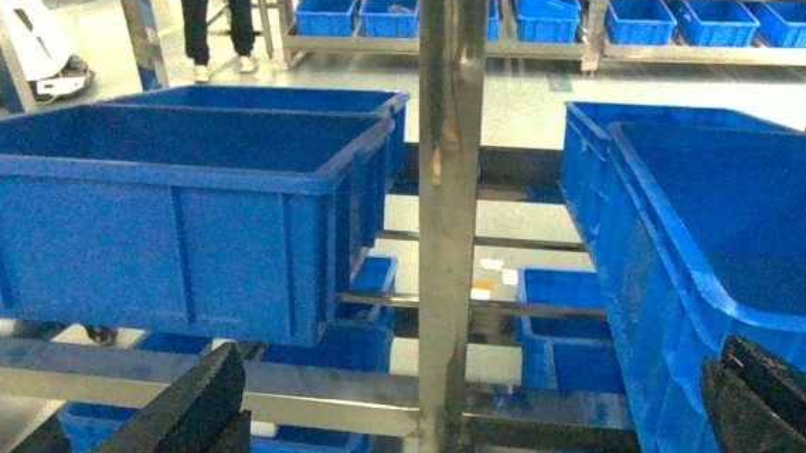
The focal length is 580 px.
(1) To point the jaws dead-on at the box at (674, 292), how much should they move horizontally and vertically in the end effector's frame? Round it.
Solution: Right: 6 inches; down: 6 inches
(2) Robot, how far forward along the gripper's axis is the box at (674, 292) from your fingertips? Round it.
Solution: 9 inches
